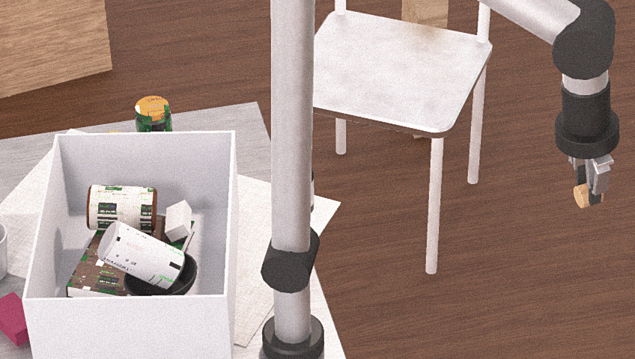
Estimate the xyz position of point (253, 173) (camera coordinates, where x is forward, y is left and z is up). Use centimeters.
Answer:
(266.1, 11.5, 1.0)

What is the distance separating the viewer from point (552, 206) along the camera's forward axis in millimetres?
3929

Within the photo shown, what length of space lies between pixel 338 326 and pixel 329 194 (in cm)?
49.8

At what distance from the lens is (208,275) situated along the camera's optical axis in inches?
96.33

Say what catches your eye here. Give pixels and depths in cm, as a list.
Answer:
- can [121, 207]: 239.1 cm

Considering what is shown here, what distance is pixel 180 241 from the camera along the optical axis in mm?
2426

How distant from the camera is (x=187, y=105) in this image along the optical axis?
14.098 feet

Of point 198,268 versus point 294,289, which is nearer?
point 294,289

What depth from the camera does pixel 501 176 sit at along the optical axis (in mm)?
4028

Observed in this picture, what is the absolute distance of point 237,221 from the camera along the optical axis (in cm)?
252.2

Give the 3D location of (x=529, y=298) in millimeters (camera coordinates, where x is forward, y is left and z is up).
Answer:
(3659, -523, -294)

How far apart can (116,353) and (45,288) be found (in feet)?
0.591

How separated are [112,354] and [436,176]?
4.734ft

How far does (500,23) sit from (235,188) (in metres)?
2.308

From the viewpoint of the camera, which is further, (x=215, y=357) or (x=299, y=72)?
(x=215, y=357)

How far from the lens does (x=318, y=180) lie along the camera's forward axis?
402.3cm

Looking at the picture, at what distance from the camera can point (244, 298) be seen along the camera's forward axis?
2.408 metres

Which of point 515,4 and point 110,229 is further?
point 110,229
